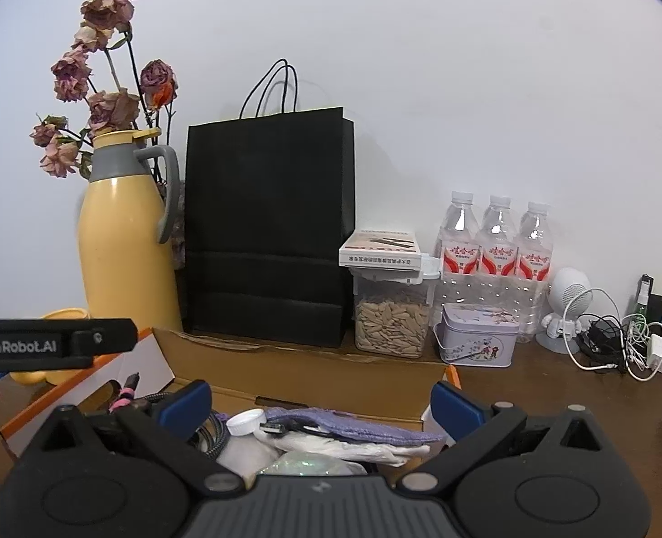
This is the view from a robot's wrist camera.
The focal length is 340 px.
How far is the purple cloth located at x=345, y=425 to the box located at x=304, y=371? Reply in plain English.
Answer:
The distance is about 0.139 m.
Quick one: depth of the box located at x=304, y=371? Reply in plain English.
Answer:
Close to 0.314 m.
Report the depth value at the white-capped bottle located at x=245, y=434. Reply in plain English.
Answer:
The camera is 0.215 m from the white-capped bottle located at x=245, y=434.
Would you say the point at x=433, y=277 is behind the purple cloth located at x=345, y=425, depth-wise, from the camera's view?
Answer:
yep
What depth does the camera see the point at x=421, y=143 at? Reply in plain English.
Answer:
Looks like 0.497 m.
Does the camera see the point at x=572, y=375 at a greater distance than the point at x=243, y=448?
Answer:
yep
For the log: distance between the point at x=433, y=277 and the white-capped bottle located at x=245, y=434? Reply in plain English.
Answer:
They're about 0.283 m apart.
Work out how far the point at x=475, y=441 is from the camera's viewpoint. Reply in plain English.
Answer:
The depth is 0.066 m.
